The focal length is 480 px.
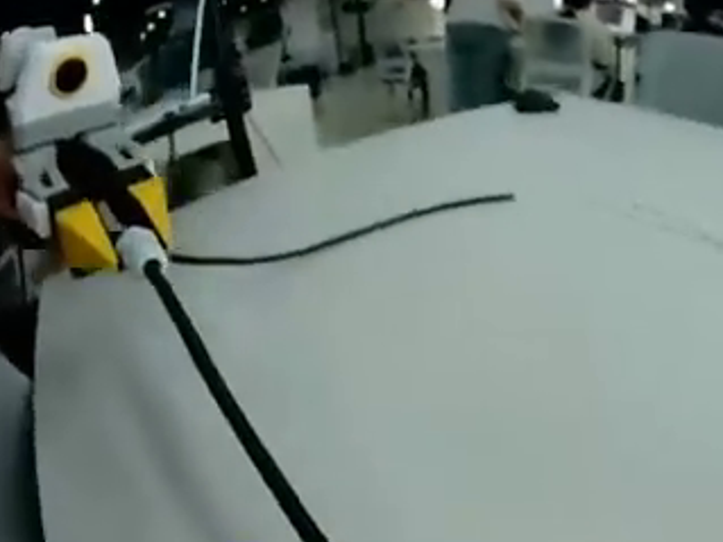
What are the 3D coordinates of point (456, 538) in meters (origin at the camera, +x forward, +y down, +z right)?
(0.181, 0.115, 0.039)

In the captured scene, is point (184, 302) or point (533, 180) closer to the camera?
point (184, 302)

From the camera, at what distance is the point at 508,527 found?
0.18 m

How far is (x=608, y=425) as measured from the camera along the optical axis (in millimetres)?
218

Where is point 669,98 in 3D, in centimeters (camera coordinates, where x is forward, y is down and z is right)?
(90.5, -43.5, 69.3)

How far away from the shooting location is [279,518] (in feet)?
0.68

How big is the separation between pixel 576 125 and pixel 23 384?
924 millimetres

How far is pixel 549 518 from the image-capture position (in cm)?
17.9

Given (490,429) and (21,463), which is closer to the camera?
(490,429)

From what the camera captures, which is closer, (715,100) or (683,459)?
(683,459)

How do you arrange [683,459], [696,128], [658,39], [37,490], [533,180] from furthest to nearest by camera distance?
[658,39] → [696,128] → [533,180] → [37,490] → [683,459]

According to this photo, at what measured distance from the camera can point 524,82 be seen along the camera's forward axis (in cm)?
294.5

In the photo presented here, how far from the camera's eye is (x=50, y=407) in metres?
0.32

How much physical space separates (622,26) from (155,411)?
368.5 cm

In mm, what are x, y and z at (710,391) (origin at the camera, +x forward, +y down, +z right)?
(218, 64, 201)

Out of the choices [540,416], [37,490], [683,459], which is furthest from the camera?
[37,490]

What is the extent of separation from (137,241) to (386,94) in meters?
5.16

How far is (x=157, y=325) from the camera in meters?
0.40

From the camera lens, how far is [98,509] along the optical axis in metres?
0.23

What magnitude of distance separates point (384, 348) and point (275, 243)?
0.23 metres

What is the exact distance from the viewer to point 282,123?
2.11m

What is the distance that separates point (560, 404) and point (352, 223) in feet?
1.06

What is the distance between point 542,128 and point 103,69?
0.75m
